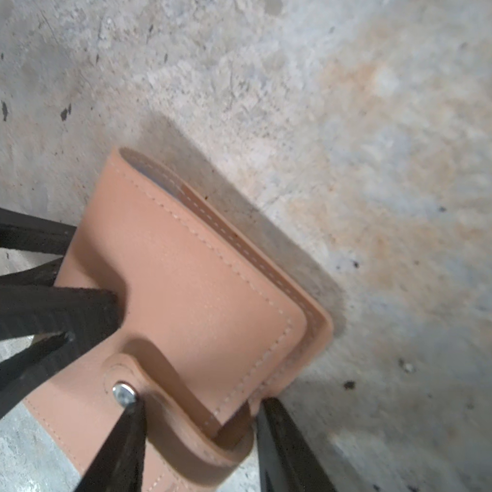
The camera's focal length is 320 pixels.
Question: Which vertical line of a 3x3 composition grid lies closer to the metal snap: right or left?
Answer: Left

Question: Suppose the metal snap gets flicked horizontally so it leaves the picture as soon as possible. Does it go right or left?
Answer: Left

